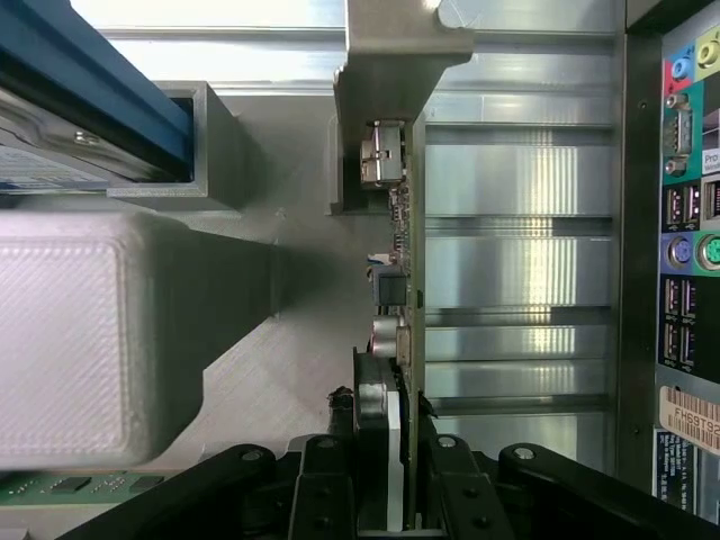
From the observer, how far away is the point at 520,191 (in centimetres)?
19.4

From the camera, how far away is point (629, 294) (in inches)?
7.06

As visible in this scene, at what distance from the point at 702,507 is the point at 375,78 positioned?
0.713ft

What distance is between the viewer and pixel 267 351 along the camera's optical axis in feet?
0.612

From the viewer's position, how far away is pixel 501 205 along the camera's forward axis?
0.635 feet

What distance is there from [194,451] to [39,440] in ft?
0.515

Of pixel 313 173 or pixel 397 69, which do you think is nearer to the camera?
pixel 397 69

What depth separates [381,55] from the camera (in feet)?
0.233

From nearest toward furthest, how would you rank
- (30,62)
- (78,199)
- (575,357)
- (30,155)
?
(30,62) → (30,155) → (78,199) → (575,357)

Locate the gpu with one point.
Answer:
(406, 259)

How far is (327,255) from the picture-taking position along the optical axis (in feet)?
0.609

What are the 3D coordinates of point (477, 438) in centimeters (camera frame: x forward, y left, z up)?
(19.8, -5.3, -7.3)

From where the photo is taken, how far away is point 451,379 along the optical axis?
0.647 ft

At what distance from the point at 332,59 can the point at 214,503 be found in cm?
17.2

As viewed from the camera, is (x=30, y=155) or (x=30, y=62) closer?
(x=30, y=62)

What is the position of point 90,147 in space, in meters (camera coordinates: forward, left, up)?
(0.107, 0.065, 0.031)

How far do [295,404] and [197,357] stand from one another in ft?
0.445

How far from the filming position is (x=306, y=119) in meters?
0.183
